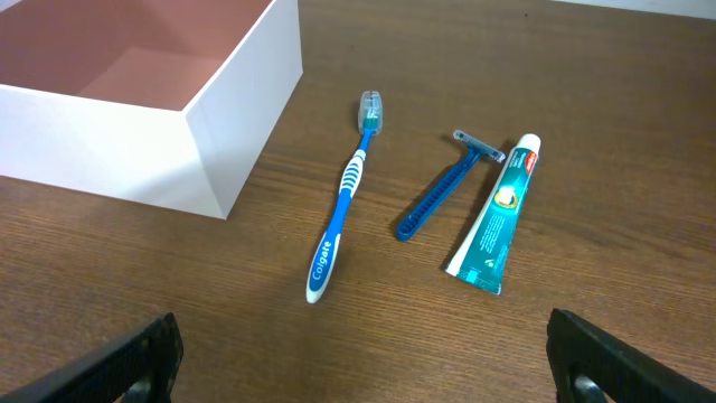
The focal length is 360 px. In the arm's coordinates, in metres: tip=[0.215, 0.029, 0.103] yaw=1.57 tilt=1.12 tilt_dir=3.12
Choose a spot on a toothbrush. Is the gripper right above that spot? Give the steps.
Toothbrush: pixel (371, 102)
Spot straight below the gripper: below the image
Gap right in the image ~ 0.016 m
Gap up in the image ~ 0.227 m
Image right, in the arm's axes = (cos(yaw), sin(yaw)) = (cos(1.57), sin(1.57)) = (0.001, 1.000)
Image up, in the arm's axes = (-sin(yaw), cos(yaw)) = (-1.000, 0.001)
Move = gap right * image right + gap up * image up = 0.016 * (0.001, 1.000) + 0.227 * (-1.000, 0.001) = (-0.227, 0.016) m
New position = tip + move = (0.215, 0.029) + (-0.227, 0.016) = (-0.012, 0.045) m
Length of the move = sqrt((-0.227)**2 + 0.016**2) = 0.228 m
Lined up (within 0.02 m)? 0.228 >= 0.02, so no
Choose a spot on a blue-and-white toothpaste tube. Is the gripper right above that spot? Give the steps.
Blue-and-white toothpaste tube: pixel (476, 266)
Spot straight below the gripper: below the image
Gap right in the image ~ 0.081 m
Gap up in the image ~ 0.082 m
Image right, in the arm's axes = (cos(yaw), sin(yaw)) = (cos(1.57), sin(1.57)) = (0.001, 1.000)
Image up, in the arm's axes = (-sin(yaw), cos(yaw)) = (-1.000, 0.001)
Move = gap right * image right + gap up * image up = 0.081 * (0.001, 1.000) + 0.082 * (-1.000, 0.001) = (-0.082, 0.081) m
New position = tip + move = (0.215, 0.029) + (-0.082, 0.081) = (0.133, 0.110) m
Length of the move = sqrt((-0.082)**2 + 0.081**2) = 0.115 m
Lined up (within 0.02 m)? 0.115 >= 0.02, so no
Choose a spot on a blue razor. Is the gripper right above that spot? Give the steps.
Blue razor: pixel (429, 205)
Spot straight below the gripper: below the image
Gap right in the image ~ 0.057 m
Gap up in the image ~ 0.132 m
Image right, in the arm's axes = (cos(yaw), sin(yaw)) = (cos(1.57), sin(1.57)) = (0.001, 1.000)
Image up, in the arm's axes = (-sin(yaw), cos(yaw)) = (-1.000, 0.001)
Move = gap right * image right + gap up * image up = 0.057 * (0.001, 1.000) + 0.132 * (-1.000, 0.001) = (-0.132, 0.057) m
New position = tip + move = (0.215, 0.029) + (-0.132, 0.057) = (0.083, 0.086) m
Length of the move = sqrt((-0.132)**2 + 0.057**2) = 0.144 m
Lined up (within 0.02 m)? 0.144 >= 0.02, so no
